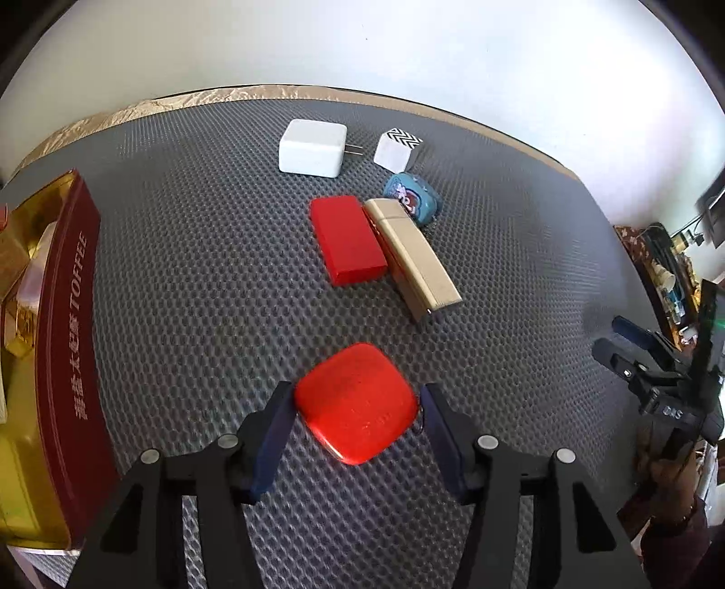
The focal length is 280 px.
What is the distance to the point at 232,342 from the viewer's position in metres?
0.142

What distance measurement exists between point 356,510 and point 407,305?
0.415ft

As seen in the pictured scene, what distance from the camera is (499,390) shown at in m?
0.168

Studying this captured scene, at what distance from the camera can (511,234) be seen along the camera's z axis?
0.251 m

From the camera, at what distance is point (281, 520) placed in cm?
10.8

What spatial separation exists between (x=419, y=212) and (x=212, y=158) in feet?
0.642

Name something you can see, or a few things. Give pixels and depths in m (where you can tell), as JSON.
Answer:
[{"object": "red rounded-square case", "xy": [357, 403], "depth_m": 0.109}, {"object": "grey mesh mat", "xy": [204, 271]}, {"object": "white charger", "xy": [313, 147], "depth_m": 0.186}, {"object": "open maroon toffee tin", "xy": [68, 340]}, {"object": "gold bar-shaped case", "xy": [410, 258], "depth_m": 0.168}, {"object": "red flat box", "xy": [346, 239], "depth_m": 0.169}]

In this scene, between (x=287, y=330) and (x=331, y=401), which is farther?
(x=287, y=330)

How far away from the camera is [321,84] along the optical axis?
33.1cm

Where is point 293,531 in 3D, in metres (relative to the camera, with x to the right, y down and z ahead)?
(-0.033, 0.112, 0.106)

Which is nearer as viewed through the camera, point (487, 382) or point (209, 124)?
point (487, 382)

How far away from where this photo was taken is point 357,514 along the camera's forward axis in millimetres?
117

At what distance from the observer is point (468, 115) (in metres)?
0.393

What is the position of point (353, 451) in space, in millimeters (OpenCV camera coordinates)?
(-2, 56, 101)

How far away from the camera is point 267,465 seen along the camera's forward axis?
0.075m

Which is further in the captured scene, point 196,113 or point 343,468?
point 196,113

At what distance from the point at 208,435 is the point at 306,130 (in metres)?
0.229

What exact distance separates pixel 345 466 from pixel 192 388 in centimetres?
9.1
